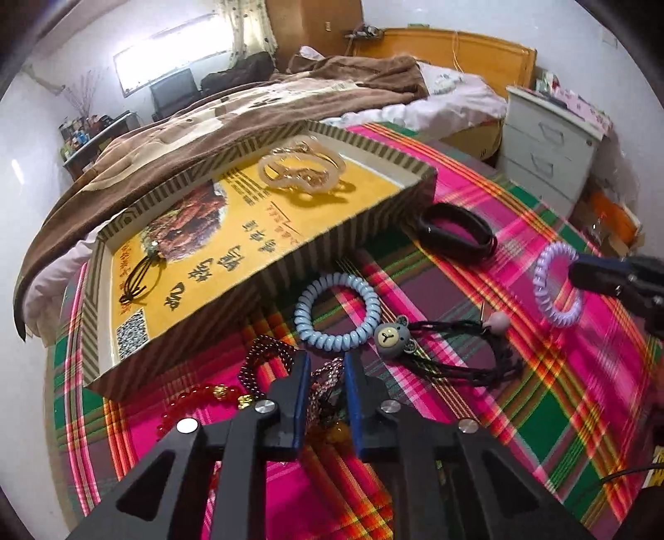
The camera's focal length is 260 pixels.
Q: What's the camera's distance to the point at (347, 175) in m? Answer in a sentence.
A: From where the picture was taken, the point at (347, 175) is about 0.252 m away.
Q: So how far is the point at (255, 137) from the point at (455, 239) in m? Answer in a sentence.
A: Going straight from the point at (255, 137) to the point at (455, 239) covers 0.282 m.
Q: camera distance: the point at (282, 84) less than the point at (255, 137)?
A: No.
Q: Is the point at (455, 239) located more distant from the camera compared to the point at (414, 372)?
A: Yes.
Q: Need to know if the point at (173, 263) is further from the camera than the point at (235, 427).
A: Yes.
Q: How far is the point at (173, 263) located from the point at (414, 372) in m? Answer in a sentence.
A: The segment joining the point at (173, 263) and the point at (414, 372) has a length of 0.215 m.
